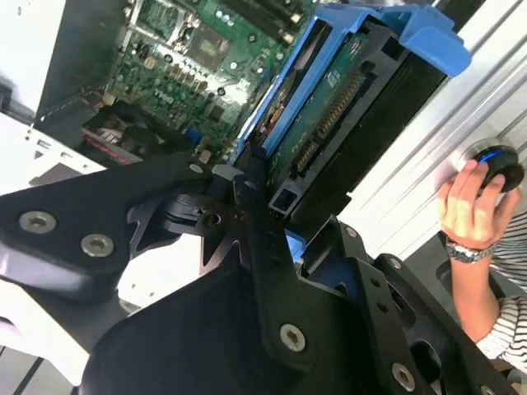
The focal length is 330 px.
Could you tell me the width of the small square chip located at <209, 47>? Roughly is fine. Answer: Approximately 4cm.
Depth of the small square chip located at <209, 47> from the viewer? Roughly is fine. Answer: 39cm.
